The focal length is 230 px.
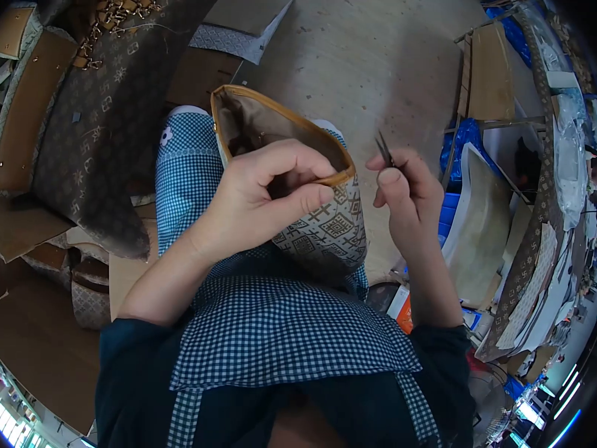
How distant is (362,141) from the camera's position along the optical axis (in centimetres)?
106.0

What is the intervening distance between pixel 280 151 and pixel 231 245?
87mm

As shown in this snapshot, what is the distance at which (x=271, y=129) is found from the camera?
1.117 feet

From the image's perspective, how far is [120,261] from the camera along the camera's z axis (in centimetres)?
41.3

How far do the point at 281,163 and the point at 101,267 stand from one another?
0.970 m

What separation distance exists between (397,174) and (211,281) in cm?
27.9

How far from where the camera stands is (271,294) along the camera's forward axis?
273mm

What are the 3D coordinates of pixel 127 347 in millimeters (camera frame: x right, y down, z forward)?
(-186, 138, 172)

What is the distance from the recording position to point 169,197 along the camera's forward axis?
1.233ft

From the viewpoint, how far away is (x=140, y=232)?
38.0cm

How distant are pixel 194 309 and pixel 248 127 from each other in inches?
11.77

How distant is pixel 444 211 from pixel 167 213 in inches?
42.04

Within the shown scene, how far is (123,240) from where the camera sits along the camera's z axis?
13.30 inches

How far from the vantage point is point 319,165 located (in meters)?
0.177

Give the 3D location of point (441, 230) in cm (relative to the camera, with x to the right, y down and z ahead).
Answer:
(67.9, 3.3, 92.7)

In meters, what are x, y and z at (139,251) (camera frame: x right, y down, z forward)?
(-0.331, 0.059, 0.390)

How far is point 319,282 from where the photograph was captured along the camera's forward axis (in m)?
0.368
